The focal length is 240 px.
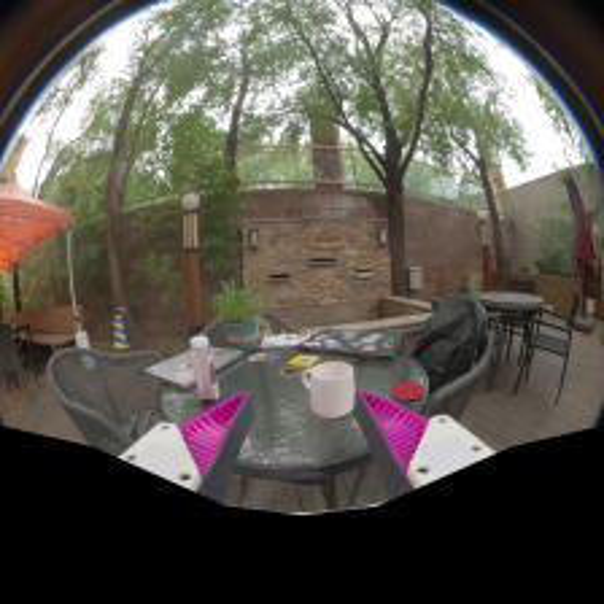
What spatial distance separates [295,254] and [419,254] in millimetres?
2449

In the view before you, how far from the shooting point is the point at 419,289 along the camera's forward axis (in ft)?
13.95

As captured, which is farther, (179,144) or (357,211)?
(357,211)

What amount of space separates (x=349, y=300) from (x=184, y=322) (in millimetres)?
2626

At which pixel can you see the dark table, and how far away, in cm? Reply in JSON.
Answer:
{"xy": [284, 427], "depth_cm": 42.0}

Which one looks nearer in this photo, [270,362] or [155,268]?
[270,362]

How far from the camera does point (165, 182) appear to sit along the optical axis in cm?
250.0

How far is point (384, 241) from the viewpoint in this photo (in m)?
4.00

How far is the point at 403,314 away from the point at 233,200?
9.712 feet

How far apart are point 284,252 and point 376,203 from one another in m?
1.94

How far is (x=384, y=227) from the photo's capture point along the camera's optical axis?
3.96m

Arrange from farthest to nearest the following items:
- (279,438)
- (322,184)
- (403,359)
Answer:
(322,184) → (403,359) → (279,438)

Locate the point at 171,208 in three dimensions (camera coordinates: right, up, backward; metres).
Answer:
(-1.757, 1.218, -2.597)

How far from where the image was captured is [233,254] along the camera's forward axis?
9.996 ft

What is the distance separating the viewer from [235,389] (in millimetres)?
585

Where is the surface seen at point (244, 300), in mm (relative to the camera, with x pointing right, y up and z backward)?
(-228, 0, -884)

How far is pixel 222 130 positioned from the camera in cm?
260.1

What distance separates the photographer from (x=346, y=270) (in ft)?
12.74
